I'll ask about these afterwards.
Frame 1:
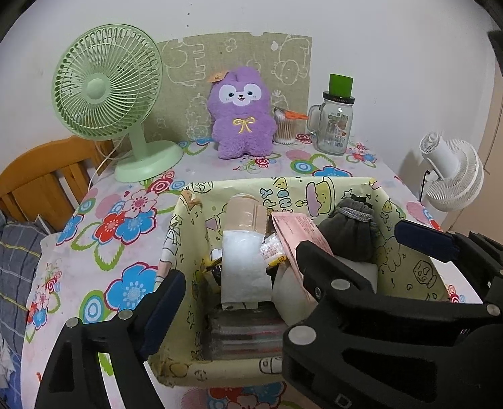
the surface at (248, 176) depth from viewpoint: 37.4 cm
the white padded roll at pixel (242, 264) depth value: 14.5 cm
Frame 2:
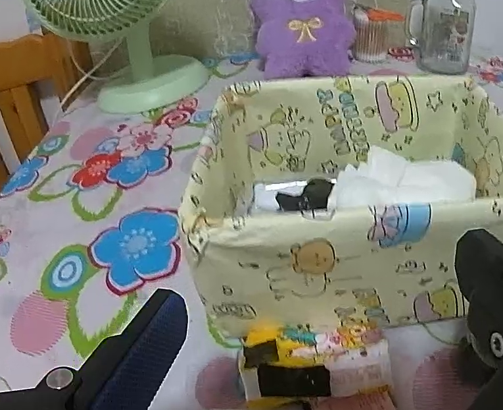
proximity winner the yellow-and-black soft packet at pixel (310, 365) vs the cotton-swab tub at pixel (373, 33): the yellow-and-black soft packet
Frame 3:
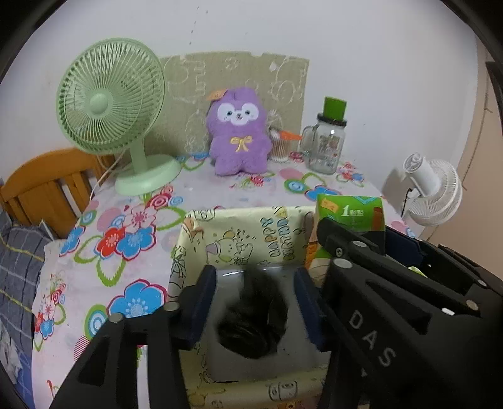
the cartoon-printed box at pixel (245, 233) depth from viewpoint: 18.7 cm
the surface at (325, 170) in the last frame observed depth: 43.3 cm
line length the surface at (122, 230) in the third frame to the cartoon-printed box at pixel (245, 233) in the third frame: 23.9 cm
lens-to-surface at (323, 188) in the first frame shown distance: 18.9 cm
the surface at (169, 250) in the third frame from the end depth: 12.6 cm
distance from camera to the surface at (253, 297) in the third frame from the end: 13.1 cm
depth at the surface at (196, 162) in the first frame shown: 42.2 cm
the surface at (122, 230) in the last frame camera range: 27.9 cm
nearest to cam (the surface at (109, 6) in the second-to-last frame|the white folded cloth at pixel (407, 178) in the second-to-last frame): the white folded cloth at pixel (407, 178) in the second-to-last frame
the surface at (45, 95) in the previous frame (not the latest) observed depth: 69.6 cm
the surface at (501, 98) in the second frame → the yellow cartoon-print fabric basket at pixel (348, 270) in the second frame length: 40.9 cm
